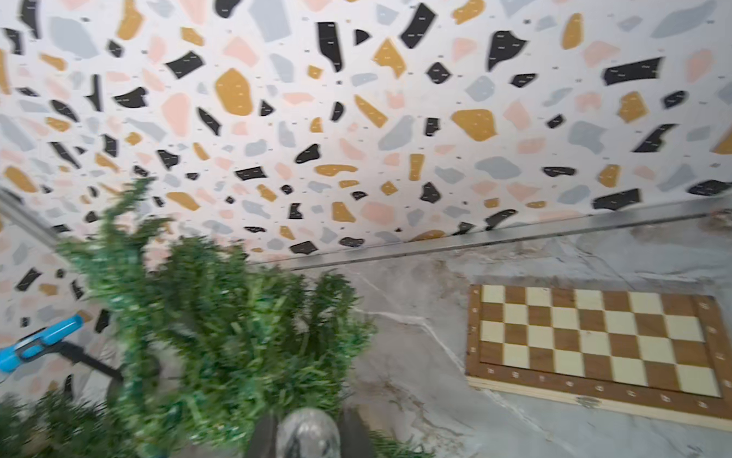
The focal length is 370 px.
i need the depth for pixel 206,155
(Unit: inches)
21.9
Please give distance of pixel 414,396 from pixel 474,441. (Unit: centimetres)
8.2
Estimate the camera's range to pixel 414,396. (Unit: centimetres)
50.2
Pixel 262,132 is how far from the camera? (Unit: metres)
0.523
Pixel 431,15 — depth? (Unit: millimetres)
407
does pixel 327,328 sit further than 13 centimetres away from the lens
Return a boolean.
true
